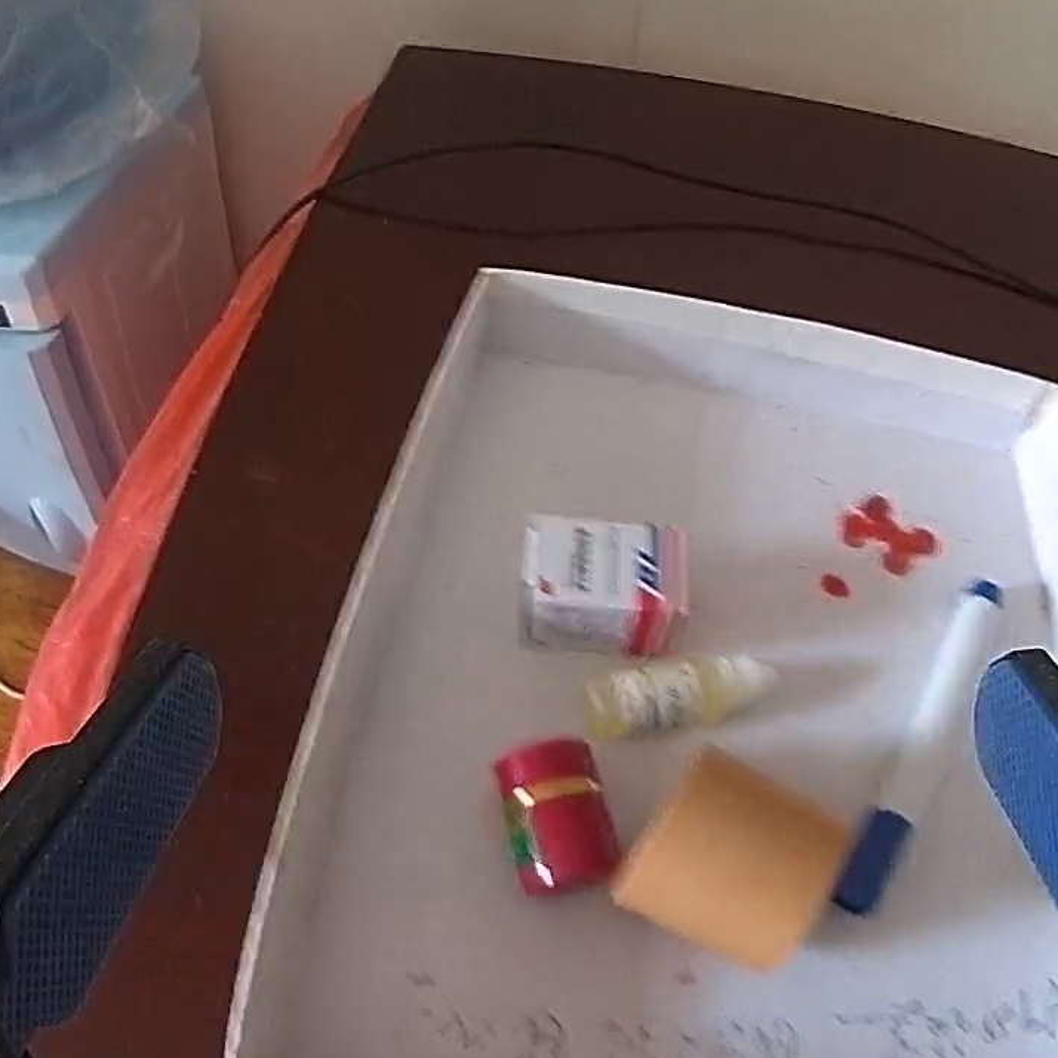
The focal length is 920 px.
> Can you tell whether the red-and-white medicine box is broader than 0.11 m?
no
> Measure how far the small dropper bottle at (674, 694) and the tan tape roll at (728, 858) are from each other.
approximately 0.069 m
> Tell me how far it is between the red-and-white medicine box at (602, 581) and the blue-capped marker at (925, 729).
approximately 0.117 m
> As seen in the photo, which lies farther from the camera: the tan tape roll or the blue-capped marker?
the blue-capped marker
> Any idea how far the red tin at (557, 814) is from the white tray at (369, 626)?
approximately 0.080 m
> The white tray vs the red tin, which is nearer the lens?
the red tin
